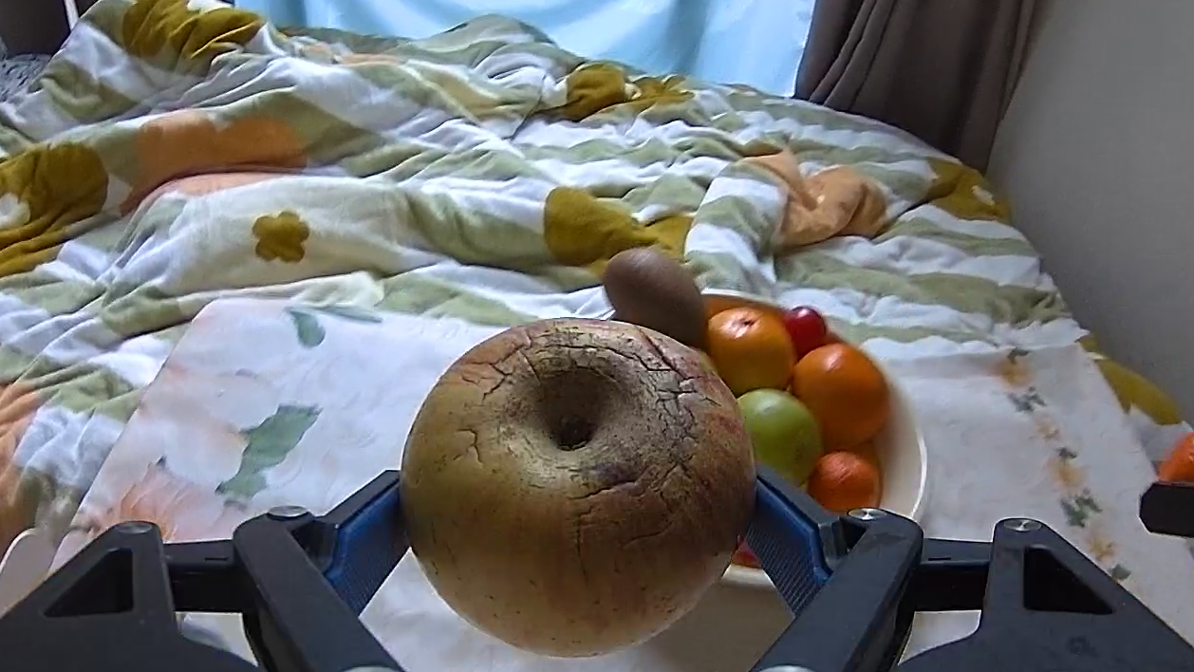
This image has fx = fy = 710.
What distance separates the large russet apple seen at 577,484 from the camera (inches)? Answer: 4.6
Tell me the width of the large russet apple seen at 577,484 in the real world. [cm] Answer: 6.5
